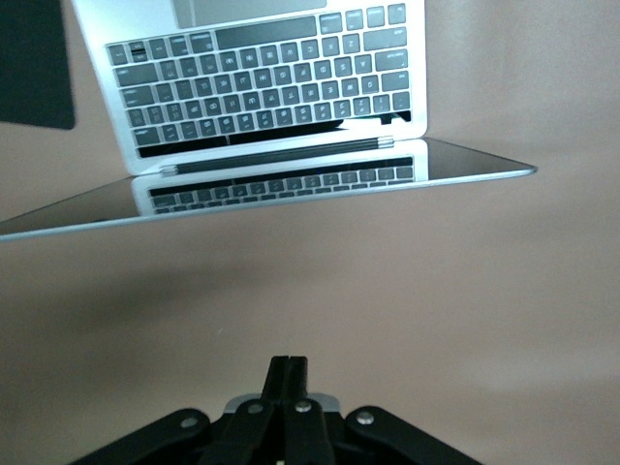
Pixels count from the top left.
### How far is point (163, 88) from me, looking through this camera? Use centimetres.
About 35.0 cm.

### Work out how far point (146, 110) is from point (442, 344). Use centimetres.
About 42.3 cm.

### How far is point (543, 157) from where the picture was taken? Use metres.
About 0.381 m.

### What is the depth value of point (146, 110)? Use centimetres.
About 35.9 cm.

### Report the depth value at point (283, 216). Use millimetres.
About 403 mm.

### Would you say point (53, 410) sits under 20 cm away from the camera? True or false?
False.

